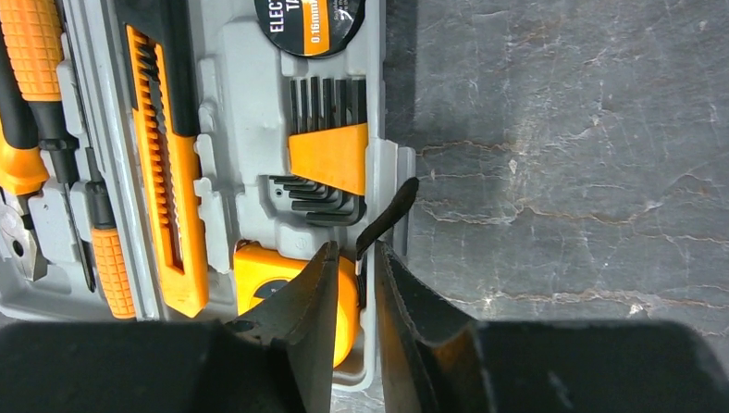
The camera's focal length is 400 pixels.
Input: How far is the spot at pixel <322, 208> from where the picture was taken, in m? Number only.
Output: 0.172
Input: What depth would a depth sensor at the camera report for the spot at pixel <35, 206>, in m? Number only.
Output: 0.216
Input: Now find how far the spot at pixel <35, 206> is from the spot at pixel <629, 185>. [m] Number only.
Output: 0.289
